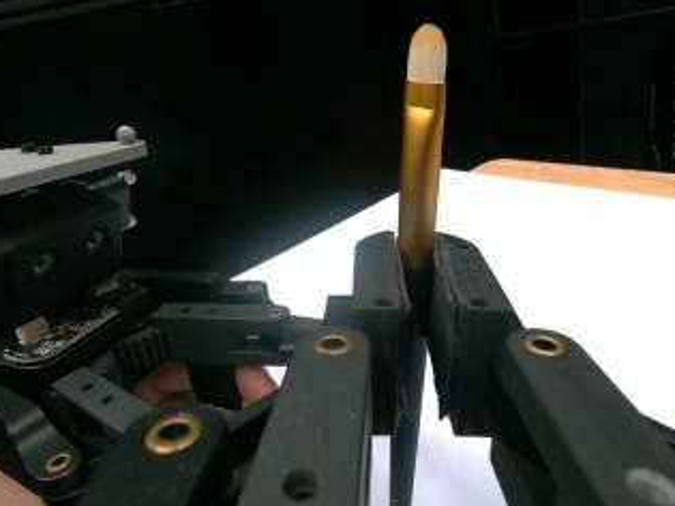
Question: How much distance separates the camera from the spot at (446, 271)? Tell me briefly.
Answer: I'd estimate 9.3 cm.

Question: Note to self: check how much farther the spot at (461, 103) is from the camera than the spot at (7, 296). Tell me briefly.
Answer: I'd say 133.0 cm.

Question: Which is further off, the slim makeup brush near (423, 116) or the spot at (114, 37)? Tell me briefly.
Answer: It's the spot at (114, 37).

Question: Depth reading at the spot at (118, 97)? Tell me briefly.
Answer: About 89.0 cm.

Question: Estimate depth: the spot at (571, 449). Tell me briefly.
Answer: About 5.0 cm from the camera.

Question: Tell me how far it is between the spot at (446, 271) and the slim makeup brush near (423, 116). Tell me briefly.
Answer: Close to 3.1 cm.

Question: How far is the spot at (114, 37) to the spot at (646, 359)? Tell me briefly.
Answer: 95.9 cm

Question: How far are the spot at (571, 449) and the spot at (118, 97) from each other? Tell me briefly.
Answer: Estimated: 99.2 cm.

